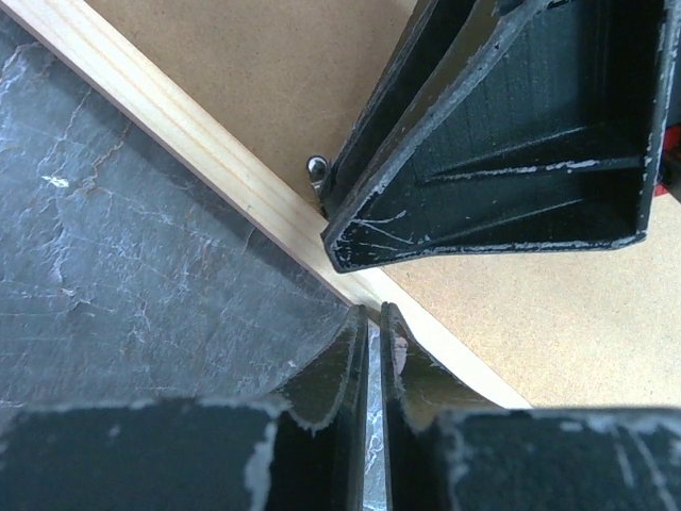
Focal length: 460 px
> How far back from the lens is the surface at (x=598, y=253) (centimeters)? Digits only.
18.6
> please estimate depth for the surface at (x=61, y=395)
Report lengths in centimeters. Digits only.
14.6
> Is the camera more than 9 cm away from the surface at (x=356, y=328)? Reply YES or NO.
YES.
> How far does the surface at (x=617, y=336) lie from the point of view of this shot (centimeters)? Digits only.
19.0
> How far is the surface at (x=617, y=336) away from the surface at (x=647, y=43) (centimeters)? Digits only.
15.1
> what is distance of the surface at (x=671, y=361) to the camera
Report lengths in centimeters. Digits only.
20.0
